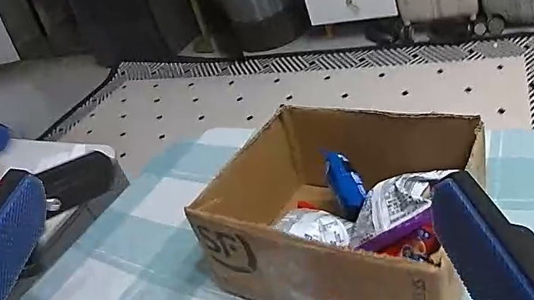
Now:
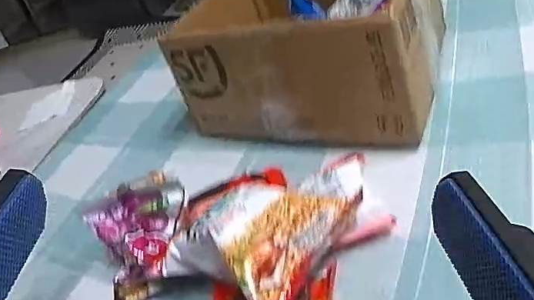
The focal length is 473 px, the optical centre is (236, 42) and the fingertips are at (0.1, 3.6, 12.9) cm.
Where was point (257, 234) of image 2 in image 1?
out of view
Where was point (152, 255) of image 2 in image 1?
out of view
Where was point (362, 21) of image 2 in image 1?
[409, 265]
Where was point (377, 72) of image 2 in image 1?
out of view
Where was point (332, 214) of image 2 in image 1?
out of view
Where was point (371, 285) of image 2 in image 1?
out of view
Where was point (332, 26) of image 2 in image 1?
[376, 261]
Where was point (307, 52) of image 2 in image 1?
[345, 272]
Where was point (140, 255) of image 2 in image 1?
out of view
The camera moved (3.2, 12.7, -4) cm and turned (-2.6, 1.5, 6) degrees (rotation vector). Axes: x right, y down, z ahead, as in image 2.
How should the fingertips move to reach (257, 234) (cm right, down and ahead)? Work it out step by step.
Match in image 1: out of view, so can't triangulate
Depth by eye ≈ 23.5 cm
Right of the camera ≈ 1.1 cm
Down from the camera ≈ 10.2 cm
From the fingertips = (right, down, depth) - fingertips = (1.1, 10.2, 23.5) - (0.1, 3.6, 12.9) = (1.0, 6.6, 10.6) cm
Is that point where the fingertips would close? no
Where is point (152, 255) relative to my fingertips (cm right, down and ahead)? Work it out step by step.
Match in image 1: out of view, so can't triangulate
Depth by eye ≈ 28.8 cm
Right of the camera ≈ -5.5 cm
Down from the camera ≈ 14.1 cm
From the fingertips = (right, down, depth) - fingertips = (-5.5, 14.1, 28.8) - (0.1, 3.6, 12.9) = (-5.6, 10.5, 15.9) cm
Is that point where the fingertips would close? no
